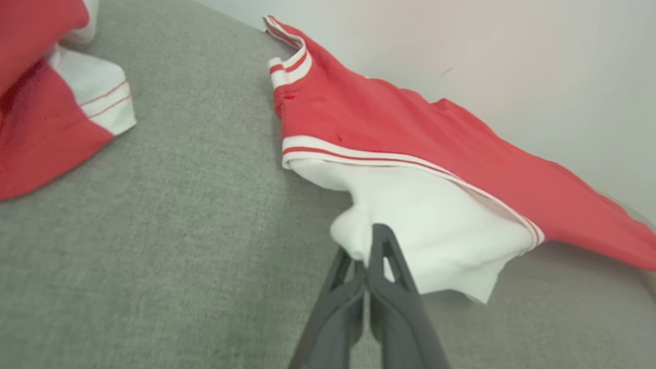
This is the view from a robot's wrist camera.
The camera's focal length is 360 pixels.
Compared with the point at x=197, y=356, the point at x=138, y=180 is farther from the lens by 1.4 inches.
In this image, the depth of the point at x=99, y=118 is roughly 6.2 inches.
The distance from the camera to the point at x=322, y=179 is 7.5 inches.
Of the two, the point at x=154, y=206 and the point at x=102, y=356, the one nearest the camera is the point at x=102, y=356.
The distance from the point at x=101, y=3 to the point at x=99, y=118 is 5.0 inches.
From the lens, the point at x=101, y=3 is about 9.5 inches away.
